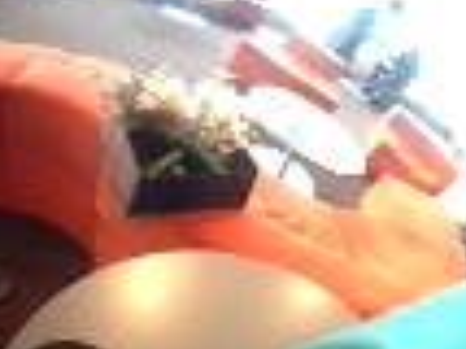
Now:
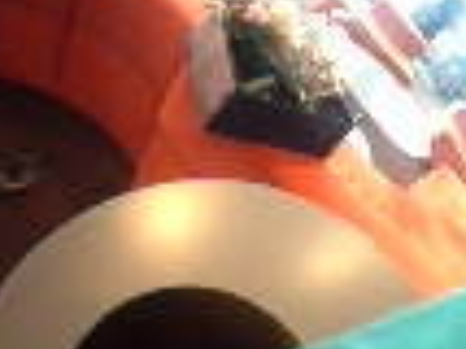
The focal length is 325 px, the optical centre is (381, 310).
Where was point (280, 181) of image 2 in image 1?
[207, 241]
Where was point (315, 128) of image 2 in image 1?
[227, 186]
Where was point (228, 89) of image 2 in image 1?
[135, 178]
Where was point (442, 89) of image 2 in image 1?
[374, 99]
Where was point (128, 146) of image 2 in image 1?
[81, 238]
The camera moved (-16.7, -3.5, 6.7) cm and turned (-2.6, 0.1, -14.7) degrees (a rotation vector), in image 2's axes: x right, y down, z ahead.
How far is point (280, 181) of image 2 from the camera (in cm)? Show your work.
In image 1: (207, 241)
Lens distortion: too large to triangulate
Estimated depth: about 70.8 cm
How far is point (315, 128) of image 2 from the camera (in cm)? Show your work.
In image 1: (227, 186)
Lens distortion: too large to triangulate
Estimated depth: about 72.0 cm
